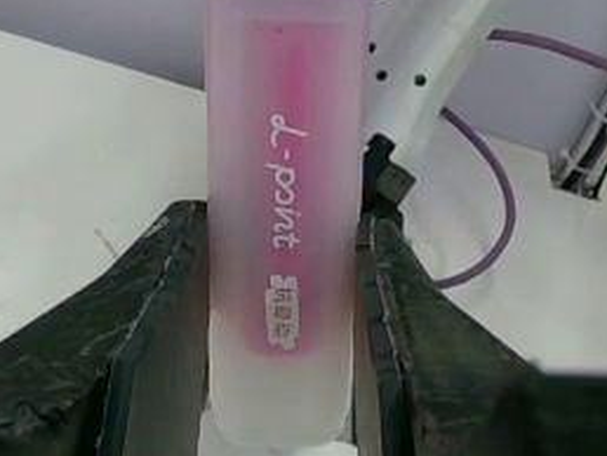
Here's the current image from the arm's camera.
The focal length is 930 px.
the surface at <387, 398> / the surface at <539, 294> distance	66.1 cm
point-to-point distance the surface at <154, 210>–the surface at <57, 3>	25.7 cm
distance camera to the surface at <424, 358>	8.9 cm
